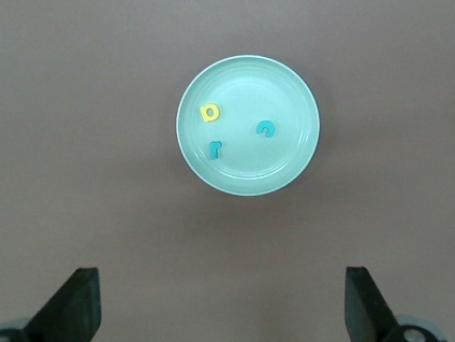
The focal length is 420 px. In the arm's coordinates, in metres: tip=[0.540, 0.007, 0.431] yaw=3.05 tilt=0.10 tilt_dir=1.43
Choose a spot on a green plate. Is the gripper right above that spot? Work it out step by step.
Green plate: pixel (248, 124)
Where the gripper would land: (244, 105)
Gap right in the picture ~ 0.005 m
Gap up in the picture ~ -0.027 m
Picture right, in the arm's axes = (cos(yaw), sin(yaw)) = (cos(3.05), sin(3.05)) = (-0.996, 0.091)
Picture up, in the arm's axes = (-sin(yaw), cos(yaw)) = (-0.091, -0.996)
Move = gap right * picture right + gap up * picture up = 0.005 * (-0.996, 0.091) + (-0.027) * (-0.091, -0.996) = (-0.003, 0.027) m
Goal = tip + move = (0.540, 0.007) + (-0.003, 0.027) = (0.537, 0.034) m
Length of the move = sqrt((-0.003)**2 + 0.027**2) = 0.027 m
Lined up (within 0.02 m)? 0.027 >= 0.02, so no
